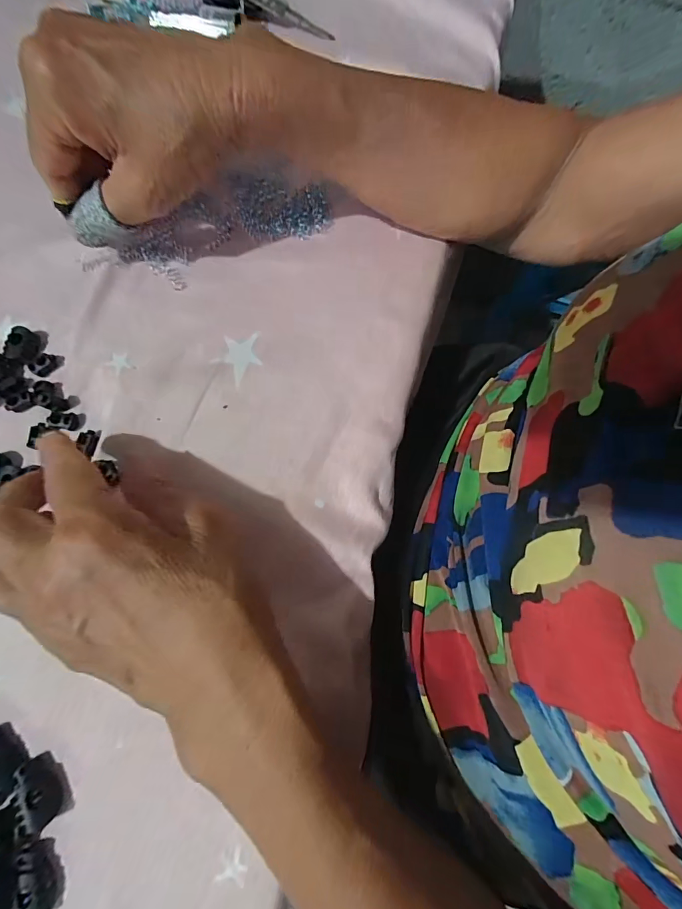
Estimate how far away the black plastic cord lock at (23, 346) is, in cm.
24.1
